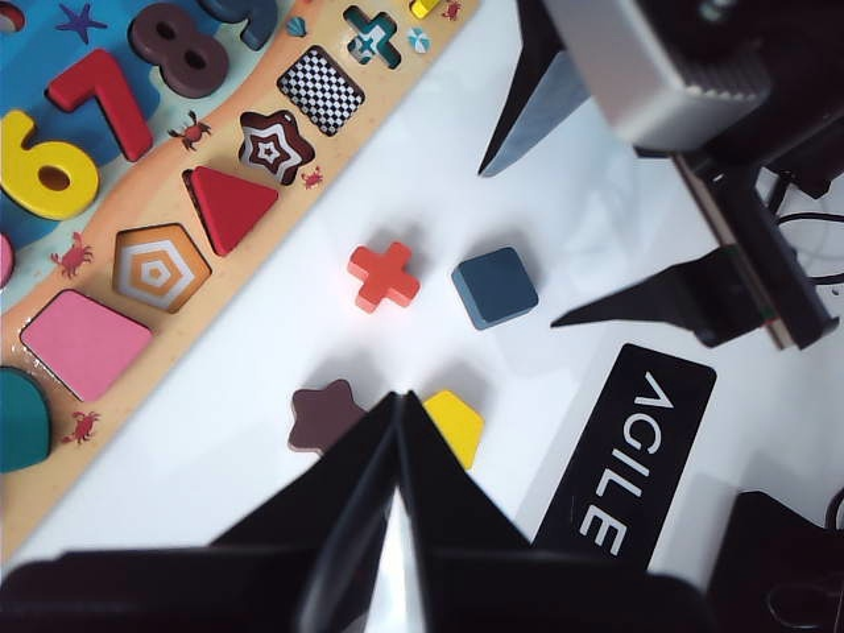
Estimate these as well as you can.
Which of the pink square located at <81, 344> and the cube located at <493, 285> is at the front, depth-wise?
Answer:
pink square
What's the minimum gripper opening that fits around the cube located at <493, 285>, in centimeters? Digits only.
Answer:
4.0
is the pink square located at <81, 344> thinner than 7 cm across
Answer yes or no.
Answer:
Yes
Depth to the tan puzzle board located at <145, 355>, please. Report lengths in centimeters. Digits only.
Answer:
27.2
